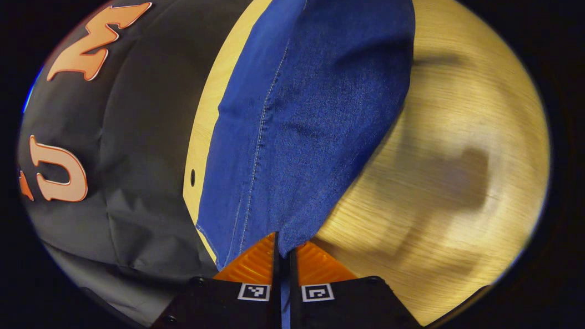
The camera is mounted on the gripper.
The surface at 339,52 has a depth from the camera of 14 cm.
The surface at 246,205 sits 24 cm from the camera.
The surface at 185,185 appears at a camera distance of 62 cm.
